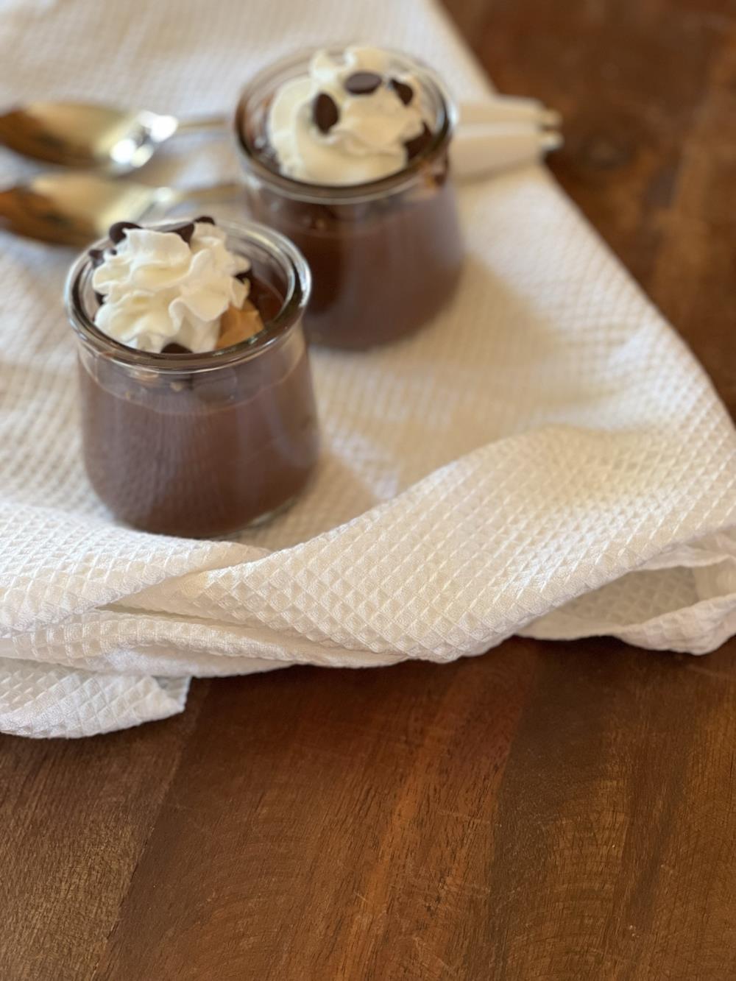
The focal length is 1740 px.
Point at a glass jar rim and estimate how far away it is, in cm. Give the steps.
Location: (205, 357)
Edges: (73, 327), (311, 282)
Size in the image = √((311 − 73)² + (327 − 282)²) = 242 px
True size ≈ 7.0 cm
Depth = focal length × true size ÷ size in the image = 1740 × 7.0 ÷ 242 = 50.3 cm
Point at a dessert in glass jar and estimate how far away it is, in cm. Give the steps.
Location: (193, 373)
Edges: (181, 223), (210, 535)
Size in the image = √((210 − 181)² + (535 − 223)²) = 313 px
True size ≈ 9.2 cm
Depth = focal length × true size ÷ size in the image = 1740 × 9.2 ÷ 313 = 51.1 cm
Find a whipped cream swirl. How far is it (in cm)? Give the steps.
Location: (346, 118)
Edges: (273, 146), (420, 89)
Size in the image = √((420 − 273)² + (146 − 89)²) = 158 px
True size ≈ 5.1 cm
Depth = focal length × true size ÷ size in the image = 1740 × 5.1 ÷ 158 = 56.2 cm
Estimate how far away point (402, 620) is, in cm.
47.8
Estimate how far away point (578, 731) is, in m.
0.490
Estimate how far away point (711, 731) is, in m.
0.489
